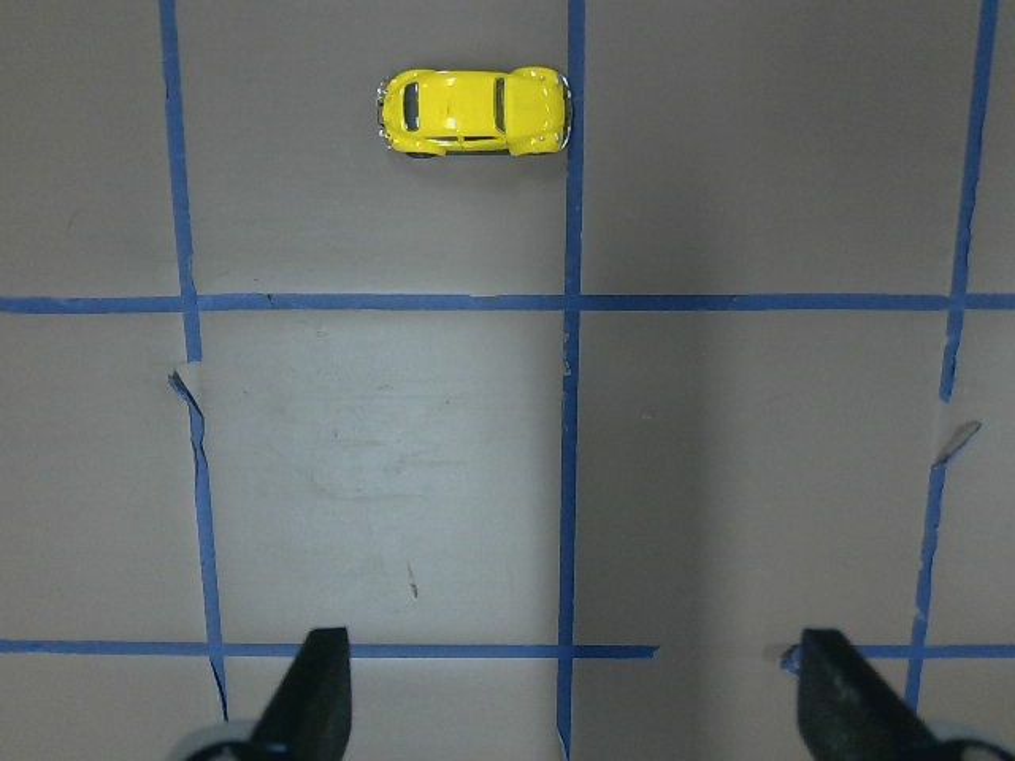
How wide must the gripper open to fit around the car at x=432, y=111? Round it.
about 4 cm

